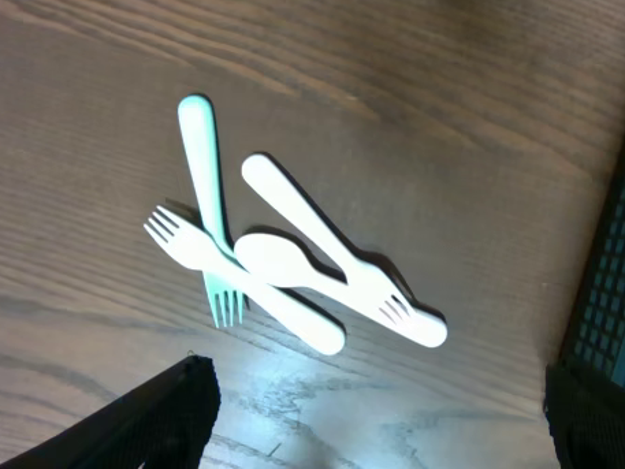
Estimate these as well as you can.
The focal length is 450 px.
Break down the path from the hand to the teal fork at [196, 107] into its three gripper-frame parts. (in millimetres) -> 124 mm to the left, 10 mm up and 237 mm forward in the hand's frame.
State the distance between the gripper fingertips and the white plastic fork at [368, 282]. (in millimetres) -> Estimated at 208 mm.
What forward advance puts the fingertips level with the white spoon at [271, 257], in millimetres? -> 194 mm in the pointing direction.
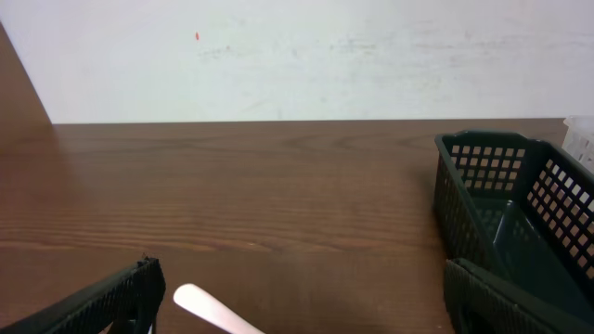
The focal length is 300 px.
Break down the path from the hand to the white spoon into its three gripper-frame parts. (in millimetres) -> 96 mm to the left, 153 mm down and 120 mm forward in the hand's frame.
